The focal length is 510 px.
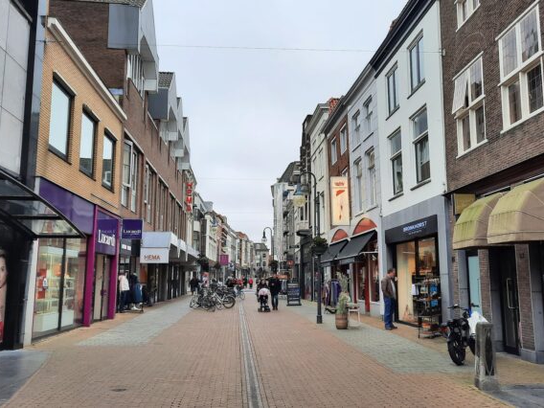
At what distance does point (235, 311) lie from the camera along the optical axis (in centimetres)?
2444

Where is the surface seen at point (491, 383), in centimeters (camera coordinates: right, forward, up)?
(317, 732, -259)

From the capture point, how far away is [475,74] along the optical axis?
42.1ft

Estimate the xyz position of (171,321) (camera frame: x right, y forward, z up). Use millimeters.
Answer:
(-3610, 18529, -4237)

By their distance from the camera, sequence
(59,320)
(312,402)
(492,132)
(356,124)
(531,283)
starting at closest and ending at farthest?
(312,402) → (531,283) → (492,132) → (59,320) → (356,124)

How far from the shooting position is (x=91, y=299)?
655 inches

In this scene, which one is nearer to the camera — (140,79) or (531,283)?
(531,283)

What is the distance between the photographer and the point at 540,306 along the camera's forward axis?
9.95 metres

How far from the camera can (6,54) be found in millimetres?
10723

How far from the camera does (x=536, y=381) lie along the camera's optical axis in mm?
8035

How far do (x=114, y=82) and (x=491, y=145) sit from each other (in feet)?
49.3

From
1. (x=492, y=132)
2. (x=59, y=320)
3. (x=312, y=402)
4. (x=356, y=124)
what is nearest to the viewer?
(x=312, y=402)

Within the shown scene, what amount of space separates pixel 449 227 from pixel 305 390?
7.95m

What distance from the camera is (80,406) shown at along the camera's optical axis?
21.4 ft

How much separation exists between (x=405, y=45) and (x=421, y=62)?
5.09 feet

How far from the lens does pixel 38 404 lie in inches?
259

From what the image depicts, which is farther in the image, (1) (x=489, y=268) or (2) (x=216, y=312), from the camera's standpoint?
(2) (x=216, y=312)

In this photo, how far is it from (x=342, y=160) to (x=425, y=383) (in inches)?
762

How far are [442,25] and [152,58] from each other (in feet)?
50.0

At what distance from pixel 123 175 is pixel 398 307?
40.7 feet

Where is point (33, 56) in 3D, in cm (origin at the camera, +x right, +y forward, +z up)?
(-548, 1182, 337)

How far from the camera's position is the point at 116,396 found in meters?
7.06

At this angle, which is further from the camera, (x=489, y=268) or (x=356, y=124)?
(x=356, y=124)
